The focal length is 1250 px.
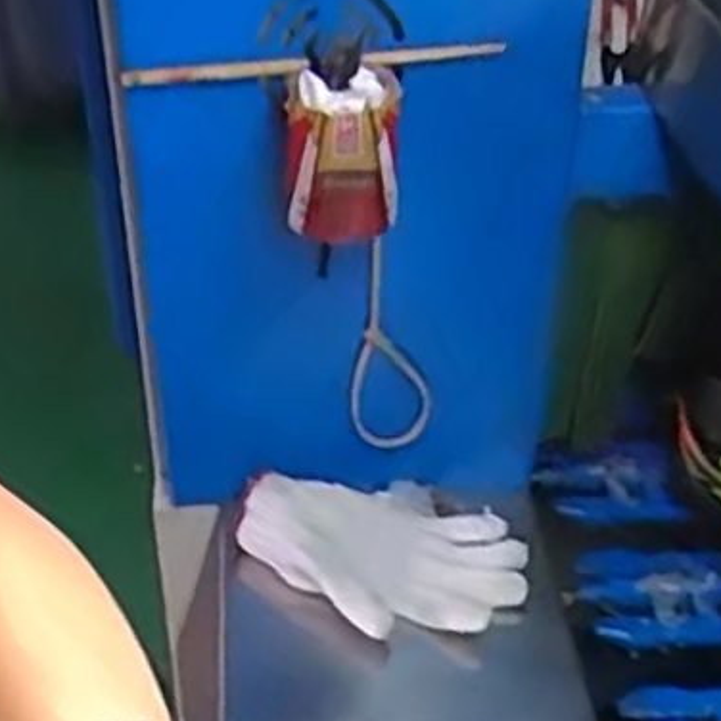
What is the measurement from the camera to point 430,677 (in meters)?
0.82

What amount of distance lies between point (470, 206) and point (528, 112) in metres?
0.08

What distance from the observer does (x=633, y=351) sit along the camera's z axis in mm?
977

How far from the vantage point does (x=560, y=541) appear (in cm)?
95.0

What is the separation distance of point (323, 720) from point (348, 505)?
0.15m

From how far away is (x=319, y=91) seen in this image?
723 mm

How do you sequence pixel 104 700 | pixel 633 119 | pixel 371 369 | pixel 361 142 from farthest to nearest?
pixel 371 369 > pixel 633 119 > pixel 361 142 > pixel 104 700

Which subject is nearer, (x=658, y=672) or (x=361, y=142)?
(x=361, y=142)

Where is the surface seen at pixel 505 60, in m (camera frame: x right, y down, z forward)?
(0.086, -0.179, 0.777)

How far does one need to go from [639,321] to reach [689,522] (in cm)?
16.1

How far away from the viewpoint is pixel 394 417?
927 millimetres

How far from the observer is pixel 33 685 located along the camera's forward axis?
1.153ft

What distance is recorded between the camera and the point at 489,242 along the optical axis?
843 millimetres

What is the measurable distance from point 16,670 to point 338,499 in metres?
0.54

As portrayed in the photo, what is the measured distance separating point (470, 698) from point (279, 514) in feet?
0.59

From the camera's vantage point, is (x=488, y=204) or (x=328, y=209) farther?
(x=488, y=204)

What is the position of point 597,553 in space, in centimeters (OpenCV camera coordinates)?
(17.6, 14.4, 93.0)

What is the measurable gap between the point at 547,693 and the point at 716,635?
0.482 ft

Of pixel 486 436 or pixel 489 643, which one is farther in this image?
pixel 486 436

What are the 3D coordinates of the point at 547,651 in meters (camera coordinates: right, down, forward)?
(0.126, 0.195, 0.833)

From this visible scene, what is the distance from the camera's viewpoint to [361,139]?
2.349 feet

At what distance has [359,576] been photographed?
32.92 inches

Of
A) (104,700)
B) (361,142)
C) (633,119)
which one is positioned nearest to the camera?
(104,700)
